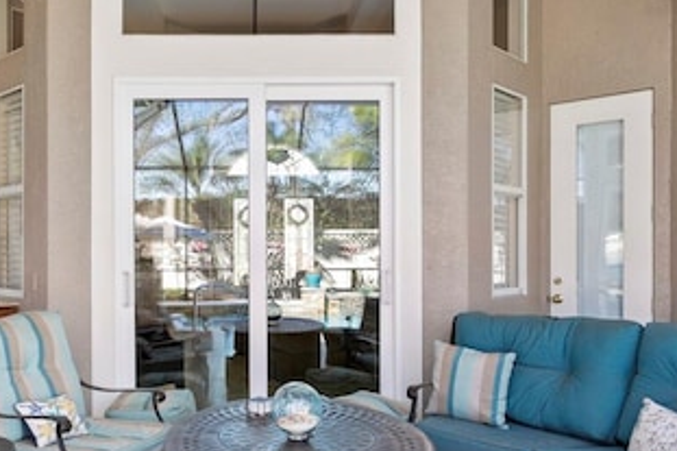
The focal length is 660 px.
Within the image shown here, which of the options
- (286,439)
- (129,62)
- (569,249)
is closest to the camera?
(286,439)

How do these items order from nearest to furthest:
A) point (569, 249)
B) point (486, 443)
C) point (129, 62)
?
point (486, 443), point (129, 62), point (569, 249)

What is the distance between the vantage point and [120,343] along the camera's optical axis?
4.28 meters

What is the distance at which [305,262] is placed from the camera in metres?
4.47

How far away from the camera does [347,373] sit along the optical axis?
4.54m

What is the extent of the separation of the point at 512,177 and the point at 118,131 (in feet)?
9.41

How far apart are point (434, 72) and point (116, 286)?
2.53 m

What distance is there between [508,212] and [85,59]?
320cm

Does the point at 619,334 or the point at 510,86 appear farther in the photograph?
the point at 510,86

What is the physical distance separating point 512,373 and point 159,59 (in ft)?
9.48

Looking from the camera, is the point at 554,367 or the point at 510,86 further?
the point at 510,86

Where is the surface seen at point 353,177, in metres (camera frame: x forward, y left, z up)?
(4.48, -0.08, 0.32)

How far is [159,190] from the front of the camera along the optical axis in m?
4.37

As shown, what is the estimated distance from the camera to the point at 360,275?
4.49m

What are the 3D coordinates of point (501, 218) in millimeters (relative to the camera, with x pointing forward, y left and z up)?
(5042, -1177, 42)

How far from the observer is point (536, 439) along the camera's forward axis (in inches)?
127

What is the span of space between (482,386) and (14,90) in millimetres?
3850

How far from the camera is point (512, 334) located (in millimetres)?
3719

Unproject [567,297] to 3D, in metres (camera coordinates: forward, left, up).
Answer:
(5.06, -1.65, -0.53)

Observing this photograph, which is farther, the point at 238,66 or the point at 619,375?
the point at 238,66

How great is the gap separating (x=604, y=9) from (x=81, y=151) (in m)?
3.80

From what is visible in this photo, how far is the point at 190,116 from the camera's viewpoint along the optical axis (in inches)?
173

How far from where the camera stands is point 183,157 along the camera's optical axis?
4.38m
